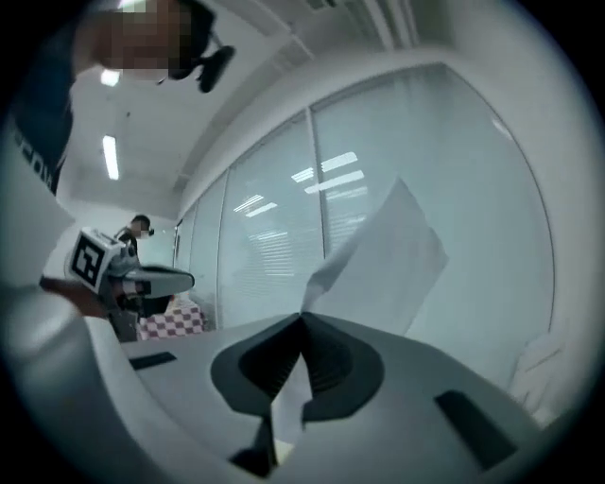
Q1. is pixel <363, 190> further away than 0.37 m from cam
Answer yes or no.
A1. yes

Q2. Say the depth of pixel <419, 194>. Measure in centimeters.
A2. 45.6

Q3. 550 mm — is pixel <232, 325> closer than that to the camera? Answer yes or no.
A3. no

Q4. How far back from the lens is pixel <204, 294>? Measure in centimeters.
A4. 129.7

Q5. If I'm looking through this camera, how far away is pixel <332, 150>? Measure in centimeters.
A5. 70.6

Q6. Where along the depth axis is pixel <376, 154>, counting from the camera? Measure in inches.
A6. 22.3

